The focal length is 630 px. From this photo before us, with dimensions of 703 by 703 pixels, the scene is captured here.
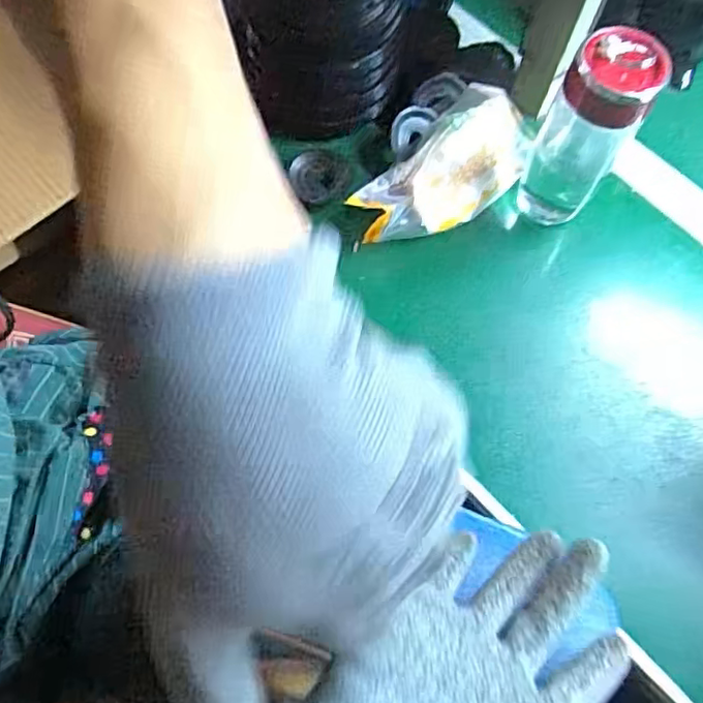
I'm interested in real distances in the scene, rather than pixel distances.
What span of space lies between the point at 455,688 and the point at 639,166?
1.791 feet

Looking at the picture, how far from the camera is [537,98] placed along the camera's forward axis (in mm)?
642

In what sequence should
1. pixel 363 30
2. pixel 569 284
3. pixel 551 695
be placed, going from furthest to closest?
pixel 569 284
pixel 363 30
pixel 551 695

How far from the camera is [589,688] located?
0.279m

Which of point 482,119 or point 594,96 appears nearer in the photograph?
point 594,96

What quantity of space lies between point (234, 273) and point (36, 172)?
1.733ft

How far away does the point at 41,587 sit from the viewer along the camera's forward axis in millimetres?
367

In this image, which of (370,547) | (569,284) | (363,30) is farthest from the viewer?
(569,284)

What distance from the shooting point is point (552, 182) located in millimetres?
589

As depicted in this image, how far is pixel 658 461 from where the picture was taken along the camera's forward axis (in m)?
0.531

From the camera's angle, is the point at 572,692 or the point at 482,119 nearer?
the point at 572,692

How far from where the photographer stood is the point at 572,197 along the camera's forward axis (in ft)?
1.919

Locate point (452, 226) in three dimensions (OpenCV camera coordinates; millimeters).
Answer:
(92, -114, 581)

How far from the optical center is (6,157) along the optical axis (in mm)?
576

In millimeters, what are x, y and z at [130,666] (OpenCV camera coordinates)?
(-127, 181, 365)

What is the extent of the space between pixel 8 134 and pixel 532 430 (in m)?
0.537

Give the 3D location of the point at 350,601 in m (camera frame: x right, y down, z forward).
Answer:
(0.000, 0.064, 0.161)

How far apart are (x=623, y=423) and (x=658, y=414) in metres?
0.033

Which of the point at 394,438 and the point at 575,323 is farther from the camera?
the point at 575,323

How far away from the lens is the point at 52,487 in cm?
37.6

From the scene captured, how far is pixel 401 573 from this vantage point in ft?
0.550

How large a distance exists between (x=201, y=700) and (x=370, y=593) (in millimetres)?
58
